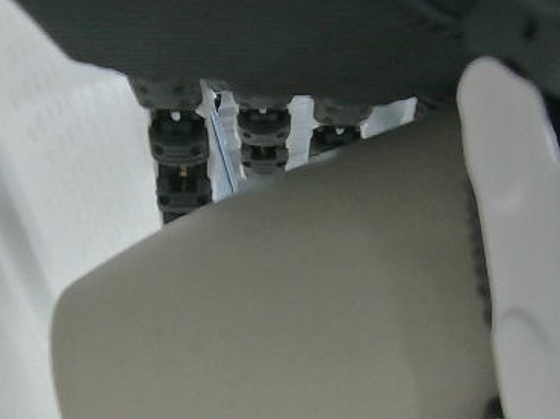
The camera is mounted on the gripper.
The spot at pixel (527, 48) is 14.4 centimetres above the table.
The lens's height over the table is 12.1 centimetres.
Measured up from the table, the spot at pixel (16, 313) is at 0.0 centimetres.
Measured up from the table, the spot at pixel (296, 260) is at 11.5 centimetres.
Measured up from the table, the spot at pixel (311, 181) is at 12.0 centimetres.
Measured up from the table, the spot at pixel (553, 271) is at 14.4 centimetres.
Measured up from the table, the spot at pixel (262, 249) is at 11.0 centimetres.
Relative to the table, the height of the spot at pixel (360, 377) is 12.1 centimetres.
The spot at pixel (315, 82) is 12.3 centimetres above the table.
